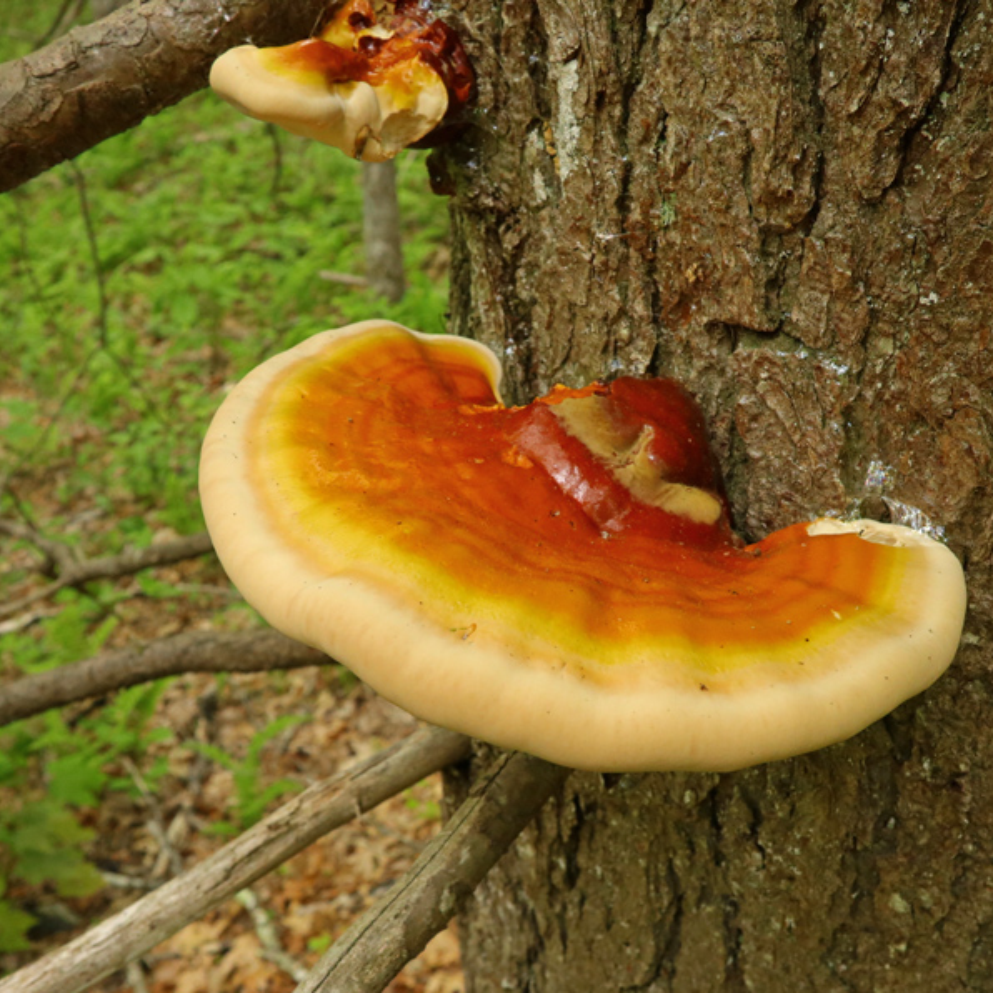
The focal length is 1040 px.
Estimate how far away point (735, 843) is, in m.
0.328
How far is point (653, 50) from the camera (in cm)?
28.8
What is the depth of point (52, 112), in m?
0.291
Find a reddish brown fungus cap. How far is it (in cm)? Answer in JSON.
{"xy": [555, 562], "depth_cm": 25.0}
